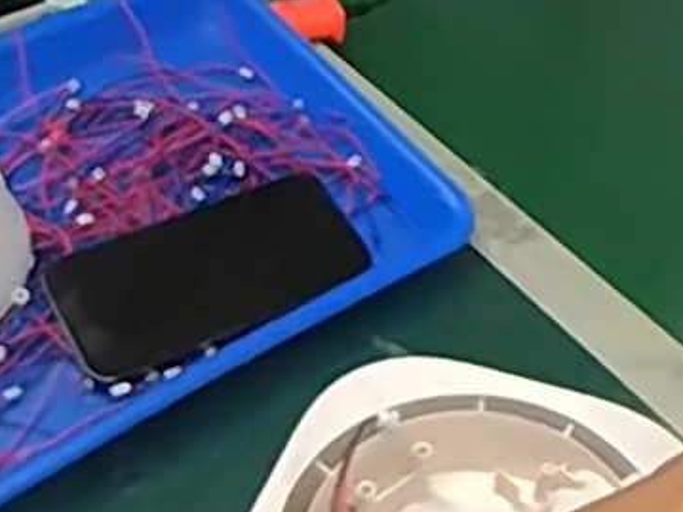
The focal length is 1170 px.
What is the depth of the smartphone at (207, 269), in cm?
56.1
